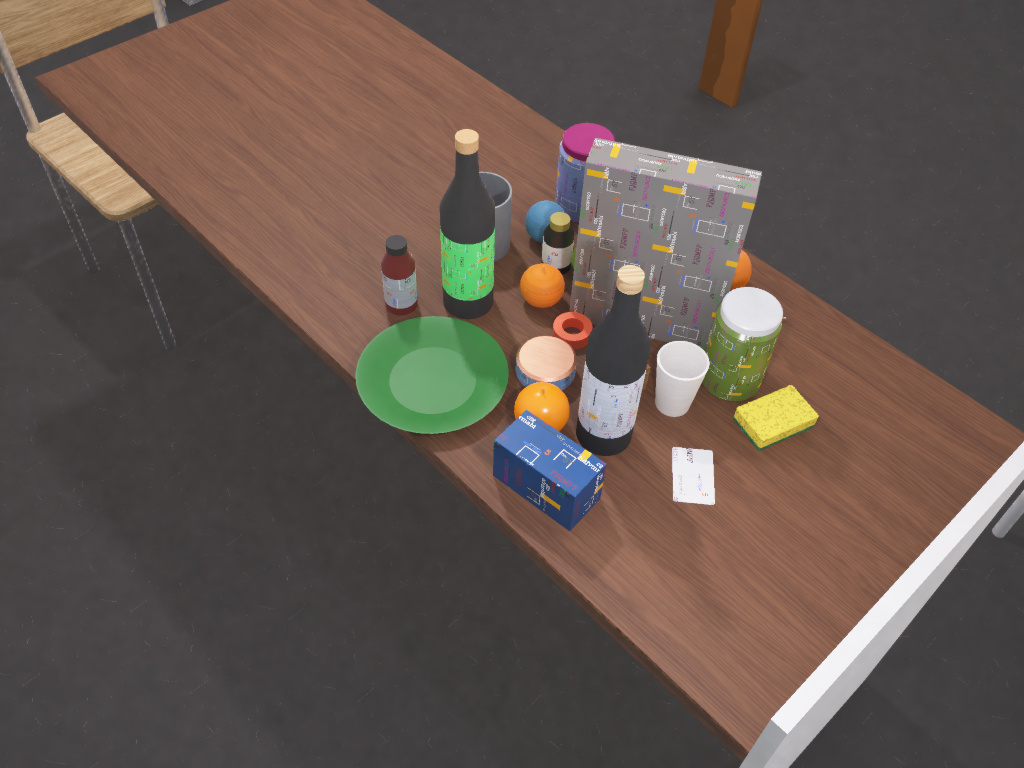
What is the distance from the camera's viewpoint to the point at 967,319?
2624 mm

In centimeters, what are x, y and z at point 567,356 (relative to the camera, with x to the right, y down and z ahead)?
(7.8, -3.8, 135.8)

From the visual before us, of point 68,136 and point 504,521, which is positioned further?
point 68,136

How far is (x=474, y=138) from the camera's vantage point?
123.2 cm

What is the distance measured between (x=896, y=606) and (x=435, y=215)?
926 mm

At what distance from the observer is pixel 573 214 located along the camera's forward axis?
1.568 meters

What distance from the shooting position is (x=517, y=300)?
1.472 metres

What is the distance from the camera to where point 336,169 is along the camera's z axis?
65.14 inches

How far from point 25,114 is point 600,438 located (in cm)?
172.3

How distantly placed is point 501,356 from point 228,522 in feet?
3.478

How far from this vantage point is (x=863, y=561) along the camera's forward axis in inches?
47.49

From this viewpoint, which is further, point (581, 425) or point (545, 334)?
point (545, 334)

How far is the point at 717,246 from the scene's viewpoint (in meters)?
1.266

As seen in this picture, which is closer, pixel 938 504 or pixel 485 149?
pixel 938 504

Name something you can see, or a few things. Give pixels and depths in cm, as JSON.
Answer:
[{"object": "box", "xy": [548, 469], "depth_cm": 118.1}, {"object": "card", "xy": [693, 476], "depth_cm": 127.8}]

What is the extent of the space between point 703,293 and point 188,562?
1.331 meters

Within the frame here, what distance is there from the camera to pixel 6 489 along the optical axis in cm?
220.0

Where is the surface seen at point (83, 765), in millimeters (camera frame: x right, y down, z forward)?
(-806, 718, 1825)
